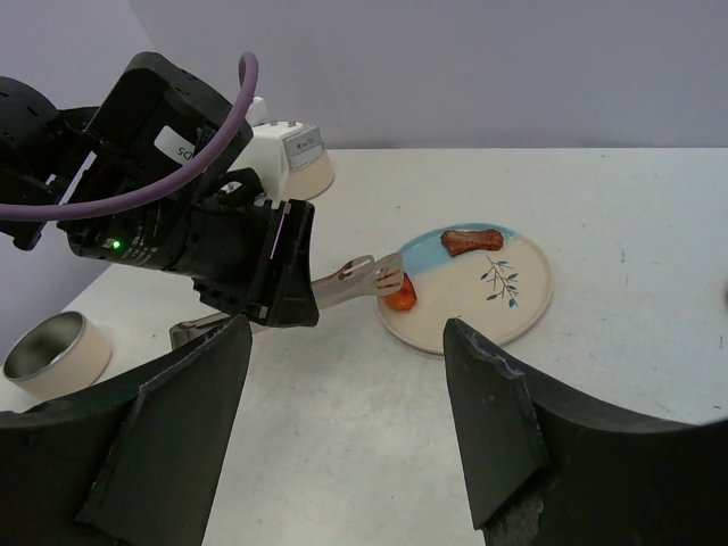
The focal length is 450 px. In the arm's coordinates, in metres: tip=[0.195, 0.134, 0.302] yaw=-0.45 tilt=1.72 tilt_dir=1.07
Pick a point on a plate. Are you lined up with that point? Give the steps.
Plate: at (498, 290)
Going straight down, the gripper lands: below the image
Offset right in the image ≈ 0.082 m
Offset up in the image ≈ 0.273 m
Image right, in the arm's axes = (cos(yaw), sin(yaw)) = (cos(-0.45), sin(-0.45)) = (0.900, -0.435)
Image up, in the arm's axes = (-sin(yaw), cos(yaw)) = (0.435, 0.900)
Move = offset right * image right + offset up * image up = 0.082 * (0.900, -0.435) + 0.273 * (0.435, 0.900) = (0.193, 0.210) m
Target = tip + move = (0.195, 0.134) + (0.193, 0.210) = (0.388, 0.344) m
Distance to move = sqrt(0.193^2 + 0.210^2) = 0.285 m
Lined up (within 0.02 m)? 0.285 >= 0.02, so no
